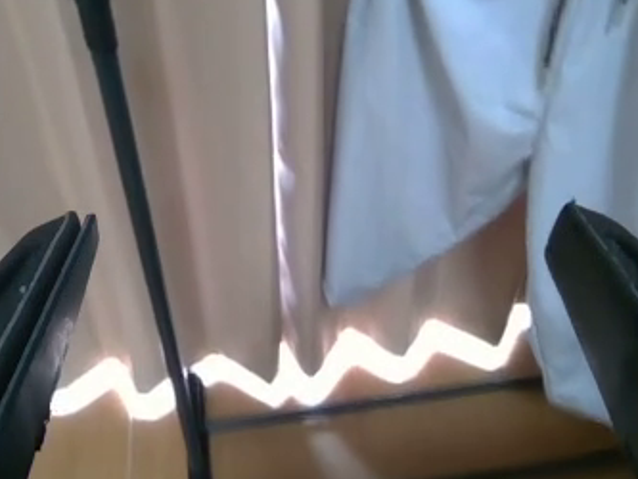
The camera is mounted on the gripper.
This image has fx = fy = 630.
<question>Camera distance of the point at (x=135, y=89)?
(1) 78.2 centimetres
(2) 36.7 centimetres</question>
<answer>1</answer>
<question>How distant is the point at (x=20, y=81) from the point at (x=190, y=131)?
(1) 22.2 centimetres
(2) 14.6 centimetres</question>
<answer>1</answer>
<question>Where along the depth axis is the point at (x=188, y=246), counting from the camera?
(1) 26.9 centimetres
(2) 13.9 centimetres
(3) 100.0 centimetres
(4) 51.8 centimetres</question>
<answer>3</answer>
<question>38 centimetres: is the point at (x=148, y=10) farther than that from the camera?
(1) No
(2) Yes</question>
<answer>2</answer>
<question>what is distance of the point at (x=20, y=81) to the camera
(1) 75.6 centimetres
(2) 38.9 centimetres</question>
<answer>1</answer>
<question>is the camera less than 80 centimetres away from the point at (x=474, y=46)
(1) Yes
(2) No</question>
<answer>1</answer>
